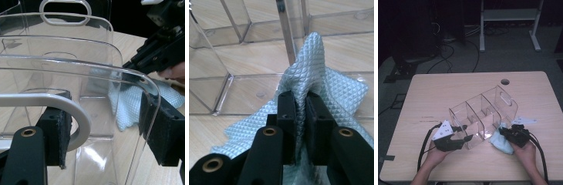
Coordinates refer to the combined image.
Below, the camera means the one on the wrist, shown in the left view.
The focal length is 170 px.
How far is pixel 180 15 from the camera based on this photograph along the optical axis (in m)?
0.201

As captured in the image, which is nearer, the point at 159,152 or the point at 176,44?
the point at 159,152

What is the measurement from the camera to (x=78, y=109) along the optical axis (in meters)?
0.085

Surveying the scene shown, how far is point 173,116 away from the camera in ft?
0.237

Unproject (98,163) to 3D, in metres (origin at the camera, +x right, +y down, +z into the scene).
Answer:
(0.006, 0.080, 0.187)

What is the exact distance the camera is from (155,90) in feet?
0.253

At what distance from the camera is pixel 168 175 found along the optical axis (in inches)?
7.05

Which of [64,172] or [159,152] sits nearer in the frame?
[159,152]

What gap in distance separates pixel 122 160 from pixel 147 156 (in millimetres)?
31

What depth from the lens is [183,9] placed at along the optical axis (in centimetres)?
19.1

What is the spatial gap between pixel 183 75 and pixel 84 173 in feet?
0.585

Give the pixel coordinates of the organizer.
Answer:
(44, 58)

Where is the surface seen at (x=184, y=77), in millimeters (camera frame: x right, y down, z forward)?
(135, -22, 246)

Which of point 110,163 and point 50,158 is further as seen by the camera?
point 110,163

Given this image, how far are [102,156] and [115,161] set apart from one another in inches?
0.62

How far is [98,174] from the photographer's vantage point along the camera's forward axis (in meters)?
0.178

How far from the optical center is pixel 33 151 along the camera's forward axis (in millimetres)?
57

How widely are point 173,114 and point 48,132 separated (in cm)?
5.6
